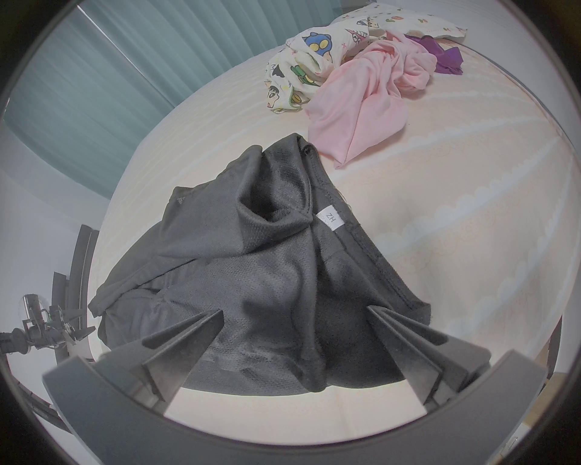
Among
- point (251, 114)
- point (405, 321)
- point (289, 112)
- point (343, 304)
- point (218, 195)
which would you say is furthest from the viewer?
point (251, 114)

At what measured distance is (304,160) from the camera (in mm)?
146

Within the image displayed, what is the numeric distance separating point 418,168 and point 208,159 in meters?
0.278

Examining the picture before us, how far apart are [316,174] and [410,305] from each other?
0.421ft

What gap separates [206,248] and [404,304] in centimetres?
16.2

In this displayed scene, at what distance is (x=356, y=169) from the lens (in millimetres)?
129

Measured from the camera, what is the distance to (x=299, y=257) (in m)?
0.111

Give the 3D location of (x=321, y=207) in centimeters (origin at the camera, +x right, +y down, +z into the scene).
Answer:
(2.6, -2.1, 12.9)

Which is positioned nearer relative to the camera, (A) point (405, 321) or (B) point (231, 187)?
(A) point (405, 321)

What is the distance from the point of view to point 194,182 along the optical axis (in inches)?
8.36

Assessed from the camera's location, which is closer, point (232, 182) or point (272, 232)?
point (272, 232)

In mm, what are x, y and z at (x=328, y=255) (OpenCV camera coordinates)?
(28, 16, 111)

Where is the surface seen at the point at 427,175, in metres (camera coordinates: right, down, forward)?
(0.119, -0.050, 0.105)

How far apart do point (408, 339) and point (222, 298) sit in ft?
0.416

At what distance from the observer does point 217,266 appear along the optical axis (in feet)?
0.427

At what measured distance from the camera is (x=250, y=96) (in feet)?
0.898

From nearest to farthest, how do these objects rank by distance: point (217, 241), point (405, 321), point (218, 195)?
point (405, 321), point (217, 241), point (218, 195)

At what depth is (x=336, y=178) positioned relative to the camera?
133 mm

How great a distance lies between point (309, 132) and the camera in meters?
0.142

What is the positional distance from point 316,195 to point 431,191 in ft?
0.323

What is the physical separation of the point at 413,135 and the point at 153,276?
0.350 metres

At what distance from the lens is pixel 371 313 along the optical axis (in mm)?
80
